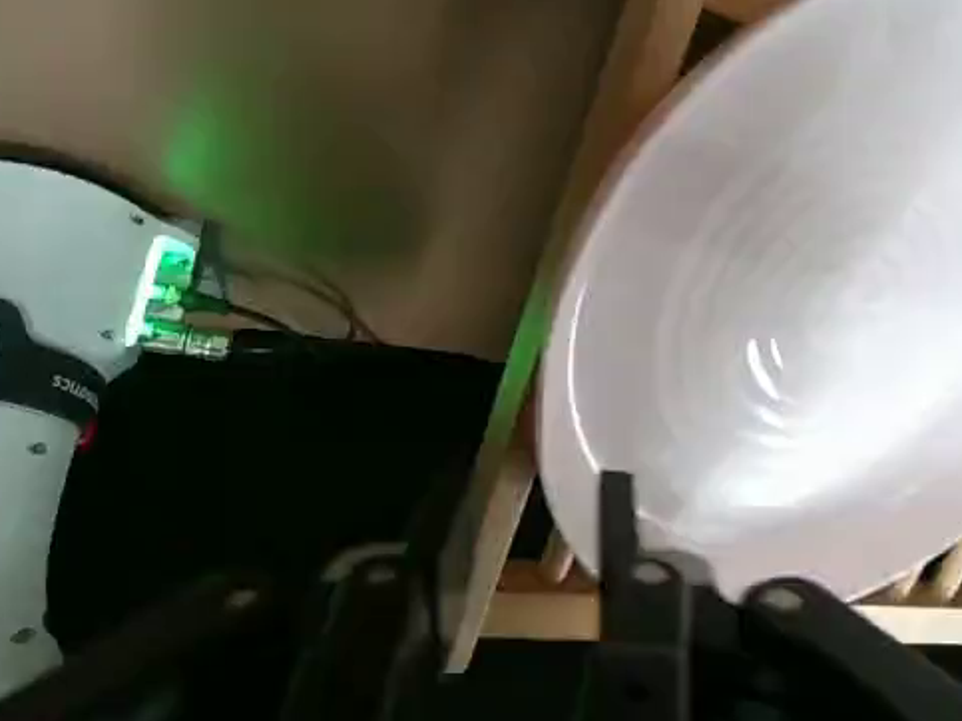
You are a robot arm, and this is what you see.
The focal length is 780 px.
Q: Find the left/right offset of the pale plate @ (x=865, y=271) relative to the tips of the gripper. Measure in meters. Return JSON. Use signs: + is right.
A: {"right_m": 0.087}
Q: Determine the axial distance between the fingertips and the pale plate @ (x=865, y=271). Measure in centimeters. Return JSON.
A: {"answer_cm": 6.8}
